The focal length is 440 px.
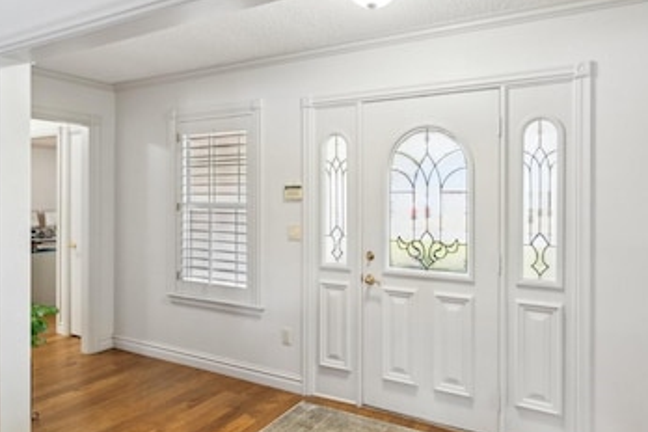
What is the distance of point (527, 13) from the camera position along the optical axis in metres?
2.18

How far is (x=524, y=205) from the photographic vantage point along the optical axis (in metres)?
2.29

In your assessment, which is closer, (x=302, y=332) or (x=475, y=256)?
(x=475, y=256)

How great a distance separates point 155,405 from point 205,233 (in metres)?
1.25

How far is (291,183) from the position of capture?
10.6 feet

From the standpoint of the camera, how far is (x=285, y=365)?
3.34 m

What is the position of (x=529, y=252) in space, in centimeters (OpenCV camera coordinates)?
(115, 20, 228)

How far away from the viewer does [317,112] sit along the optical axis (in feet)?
10.0

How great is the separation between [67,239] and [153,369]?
1.84 metres

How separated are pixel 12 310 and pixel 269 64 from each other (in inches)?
81.5

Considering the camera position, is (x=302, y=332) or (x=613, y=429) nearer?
(x=613, y=429)

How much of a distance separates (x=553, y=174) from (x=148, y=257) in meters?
3.41

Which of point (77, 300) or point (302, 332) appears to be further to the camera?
point (77, 300)

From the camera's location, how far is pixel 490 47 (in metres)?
2.34

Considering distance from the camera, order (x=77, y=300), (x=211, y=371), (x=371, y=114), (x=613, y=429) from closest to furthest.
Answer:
1. (x=613, y=429)
2. (x=371, y=114)
3. (x=211, y=371)
4. (x=77, y=300)

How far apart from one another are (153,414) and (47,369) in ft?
4.68

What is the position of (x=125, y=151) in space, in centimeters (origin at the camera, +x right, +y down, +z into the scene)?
(-166, -59, 429)

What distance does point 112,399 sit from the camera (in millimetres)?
3381

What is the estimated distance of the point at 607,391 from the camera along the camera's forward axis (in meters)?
2.04

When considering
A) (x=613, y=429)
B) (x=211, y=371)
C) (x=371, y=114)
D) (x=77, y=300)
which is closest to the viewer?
(x=613, y=429)

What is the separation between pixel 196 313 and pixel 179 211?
0.85 meters

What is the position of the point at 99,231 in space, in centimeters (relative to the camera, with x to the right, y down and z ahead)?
(-187, 12, 431)

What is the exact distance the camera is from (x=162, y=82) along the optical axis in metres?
3.97
